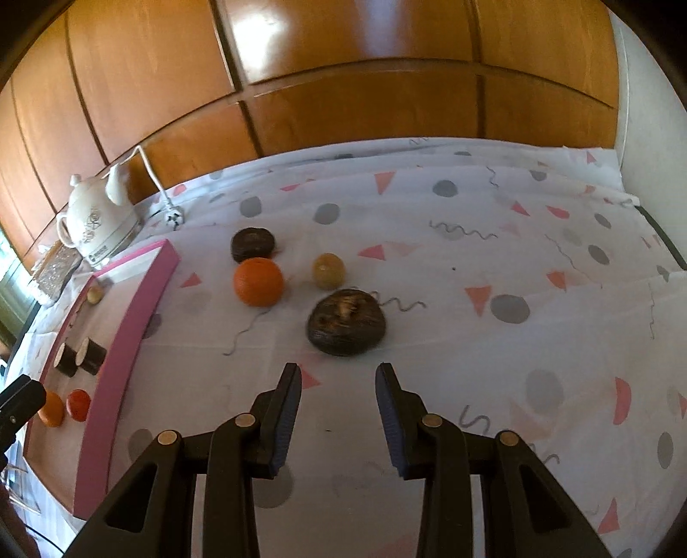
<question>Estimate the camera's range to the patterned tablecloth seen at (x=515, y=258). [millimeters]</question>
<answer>188 millimeters.</answer>
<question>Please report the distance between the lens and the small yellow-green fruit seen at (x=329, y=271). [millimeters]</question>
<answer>192 millimeters.</answer>
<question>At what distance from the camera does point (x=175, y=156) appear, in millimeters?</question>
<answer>388 millimeters.</answer>
